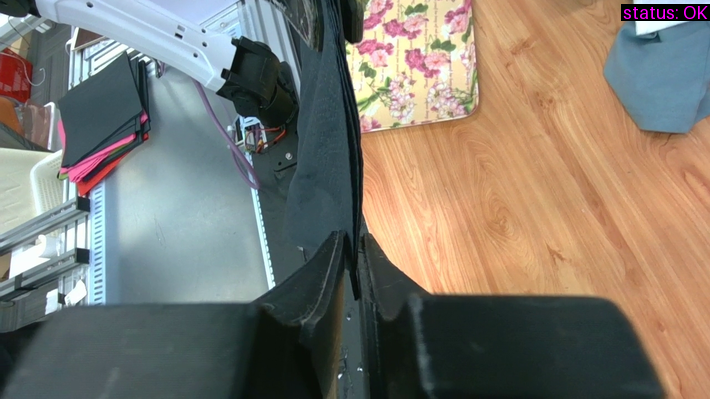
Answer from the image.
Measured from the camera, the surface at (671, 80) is 382 millimetres away.
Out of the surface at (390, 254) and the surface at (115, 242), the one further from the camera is the surface at (115, 242).
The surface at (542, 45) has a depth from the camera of 478 millimetres.
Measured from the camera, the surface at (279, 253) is 531 millimetres away.
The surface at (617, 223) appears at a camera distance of 392 millimetres.
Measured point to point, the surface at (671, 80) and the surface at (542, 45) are 152 millimetres apart.
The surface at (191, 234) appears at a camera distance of 610 millimetres.
